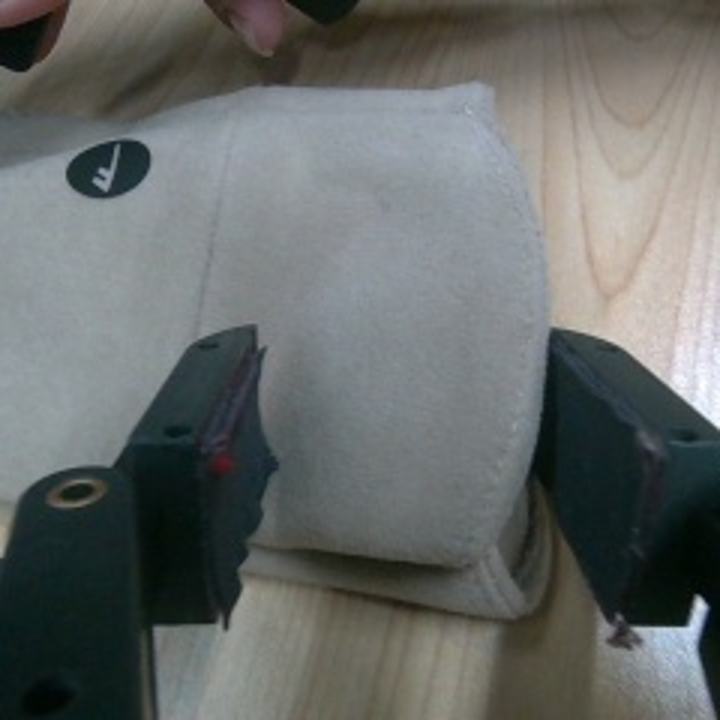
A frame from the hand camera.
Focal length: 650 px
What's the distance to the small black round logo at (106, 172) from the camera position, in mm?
The depth is 104 mm.
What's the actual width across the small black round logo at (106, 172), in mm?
Close to 13 mm.
